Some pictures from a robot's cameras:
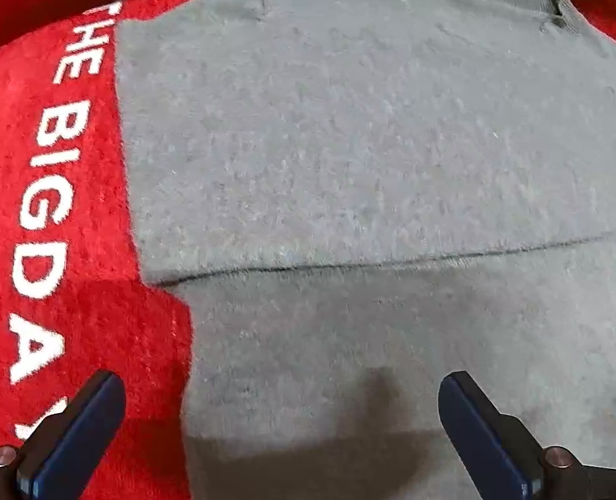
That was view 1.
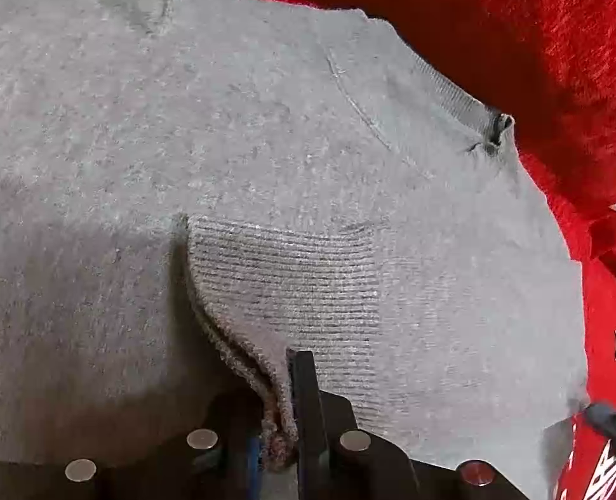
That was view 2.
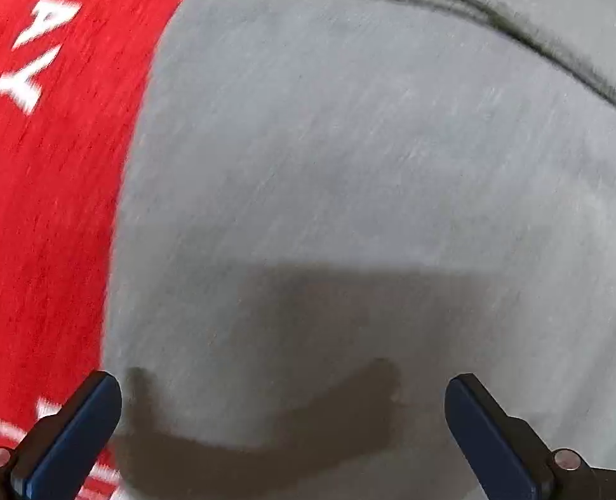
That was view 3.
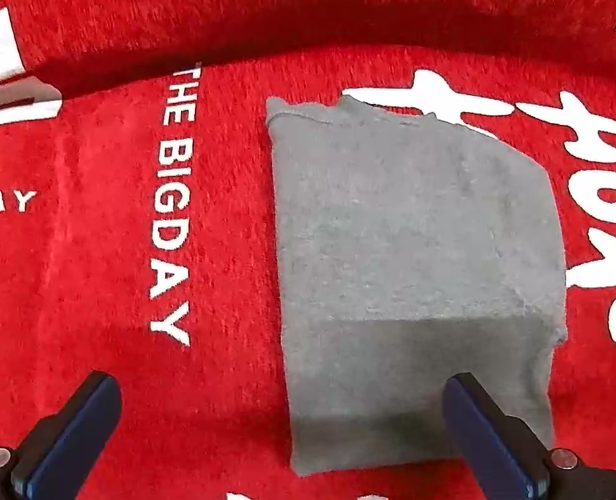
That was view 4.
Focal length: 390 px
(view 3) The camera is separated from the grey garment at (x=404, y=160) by 0.159 meters.
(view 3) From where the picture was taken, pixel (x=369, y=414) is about 0.153 meters away.
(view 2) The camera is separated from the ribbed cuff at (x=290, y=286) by 0.155 meters.
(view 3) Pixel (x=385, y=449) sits 0.153 meters from the camera.
